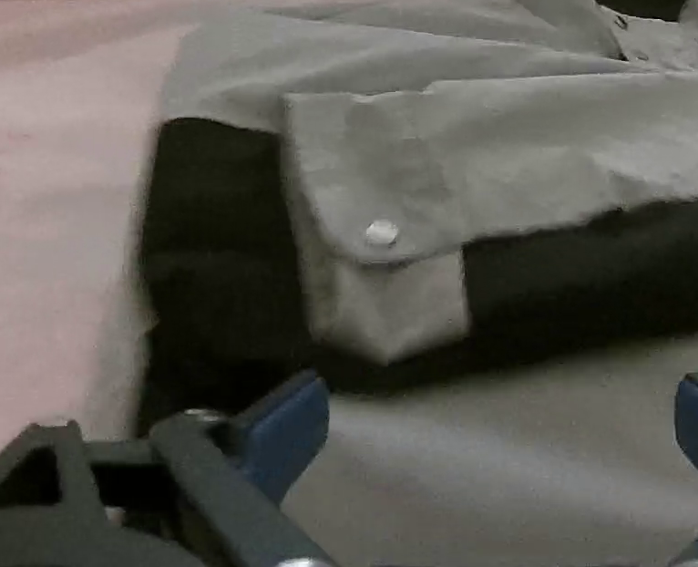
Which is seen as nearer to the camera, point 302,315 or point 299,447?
point 299,447

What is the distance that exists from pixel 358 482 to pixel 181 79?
22.7 cm

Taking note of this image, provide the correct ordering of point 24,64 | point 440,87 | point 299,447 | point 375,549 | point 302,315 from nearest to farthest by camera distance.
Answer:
point 299,447, point 375,549, point 302,315, point 440,87, point 24,64

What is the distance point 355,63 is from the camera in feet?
1.06

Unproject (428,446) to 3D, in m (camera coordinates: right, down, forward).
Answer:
(0.022, 0.047, 0.191)

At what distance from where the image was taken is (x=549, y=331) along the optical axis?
0.22 metres

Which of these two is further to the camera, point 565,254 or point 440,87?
point 440,87

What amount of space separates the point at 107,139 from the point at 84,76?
70 mm

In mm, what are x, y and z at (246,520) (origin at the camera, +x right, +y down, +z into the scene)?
(-13, 28, 77)

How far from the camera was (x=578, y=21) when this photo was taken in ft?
1.18

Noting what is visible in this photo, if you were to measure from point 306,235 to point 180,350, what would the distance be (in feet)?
0.21

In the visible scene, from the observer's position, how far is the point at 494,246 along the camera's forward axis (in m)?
0.24

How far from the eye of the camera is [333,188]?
0.26m

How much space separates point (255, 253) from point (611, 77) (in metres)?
0.20

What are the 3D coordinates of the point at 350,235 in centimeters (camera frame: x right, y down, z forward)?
(0.0, -1.7, 24.5)

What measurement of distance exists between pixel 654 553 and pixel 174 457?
0.14m

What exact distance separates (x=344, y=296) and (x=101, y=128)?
0.19 metres

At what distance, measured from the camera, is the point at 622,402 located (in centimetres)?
19.9

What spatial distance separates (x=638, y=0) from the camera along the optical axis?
0.42 meters

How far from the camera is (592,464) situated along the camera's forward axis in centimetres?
18.5

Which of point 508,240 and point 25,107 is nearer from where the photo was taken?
point 508,240

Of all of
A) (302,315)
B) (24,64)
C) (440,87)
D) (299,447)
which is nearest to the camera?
(299,447)

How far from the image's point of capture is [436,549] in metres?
0.17
